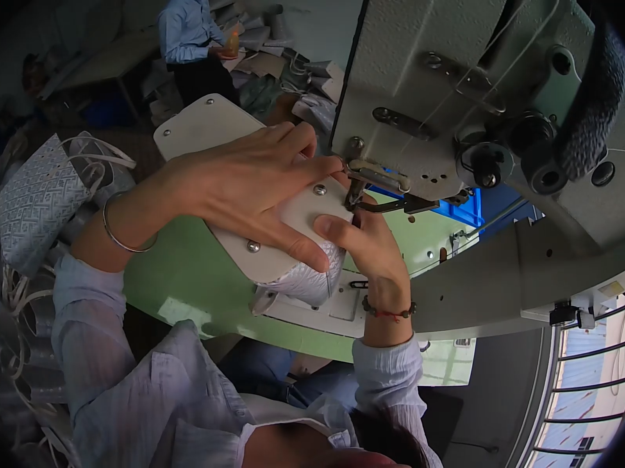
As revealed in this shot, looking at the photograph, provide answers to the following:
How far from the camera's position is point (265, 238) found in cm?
18.0

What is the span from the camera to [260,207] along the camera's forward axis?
0.180m

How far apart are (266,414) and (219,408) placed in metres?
0.062

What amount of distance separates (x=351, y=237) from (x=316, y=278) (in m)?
0.076

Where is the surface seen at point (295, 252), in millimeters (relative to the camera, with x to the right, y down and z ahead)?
(-13, 14, 181)

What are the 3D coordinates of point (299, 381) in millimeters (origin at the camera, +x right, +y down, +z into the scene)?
(-38, 451, 635)

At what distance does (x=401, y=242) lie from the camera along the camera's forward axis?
29.59 inches

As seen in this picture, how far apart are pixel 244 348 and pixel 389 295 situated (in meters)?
0.513

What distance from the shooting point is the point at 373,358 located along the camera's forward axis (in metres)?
0.284

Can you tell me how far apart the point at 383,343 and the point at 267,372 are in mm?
400

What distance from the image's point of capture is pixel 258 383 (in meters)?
0.449

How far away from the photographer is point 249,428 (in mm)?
169

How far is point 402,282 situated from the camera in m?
0.243

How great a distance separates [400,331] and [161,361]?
27.5cm

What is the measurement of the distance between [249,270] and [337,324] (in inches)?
18.88

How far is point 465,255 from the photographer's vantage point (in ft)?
1.603

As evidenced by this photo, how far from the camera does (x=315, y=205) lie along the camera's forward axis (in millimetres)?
210

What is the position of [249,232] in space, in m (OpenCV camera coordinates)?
(-0.047, -0.001, 0.178)
